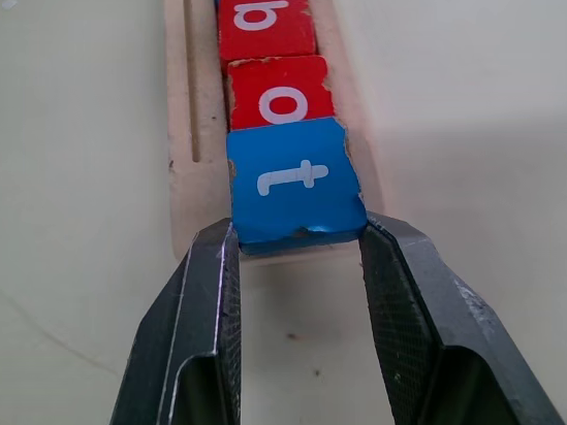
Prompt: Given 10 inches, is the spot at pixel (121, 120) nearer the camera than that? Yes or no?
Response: yes

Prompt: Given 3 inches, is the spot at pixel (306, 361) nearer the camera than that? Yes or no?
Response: no

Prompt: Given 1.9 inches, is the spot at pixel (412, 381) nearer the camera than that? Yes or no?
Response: no

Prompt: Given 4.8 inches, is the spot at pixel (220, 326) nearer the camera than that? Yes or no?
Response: yes

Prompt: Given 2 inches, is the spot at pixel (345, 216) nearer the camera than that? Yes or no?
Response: no

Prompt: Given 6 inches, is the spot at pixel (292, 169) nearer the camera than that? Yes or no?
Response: yes

